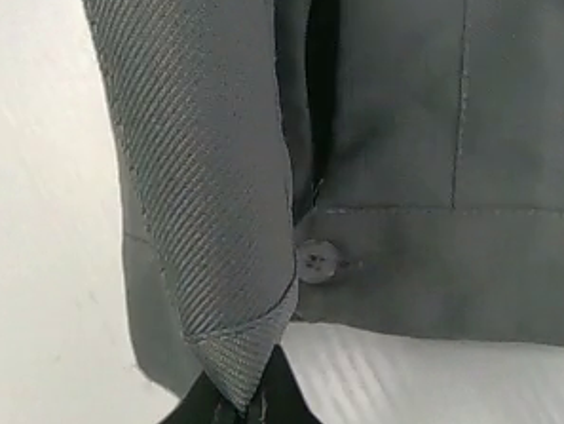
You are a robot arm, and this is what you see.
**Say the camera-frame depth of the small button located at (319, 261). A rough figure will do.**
24 centimeters

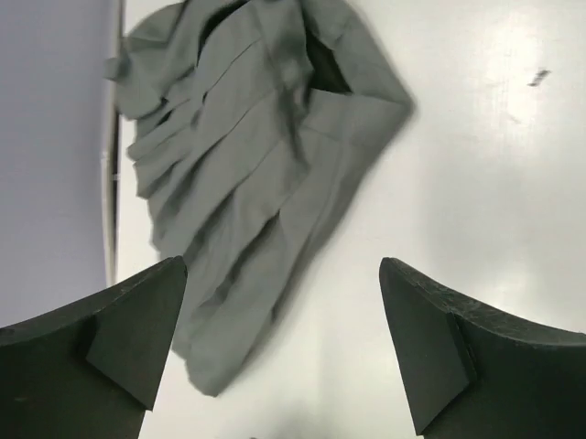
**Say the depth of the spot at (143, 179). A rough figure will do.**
51 centimeters

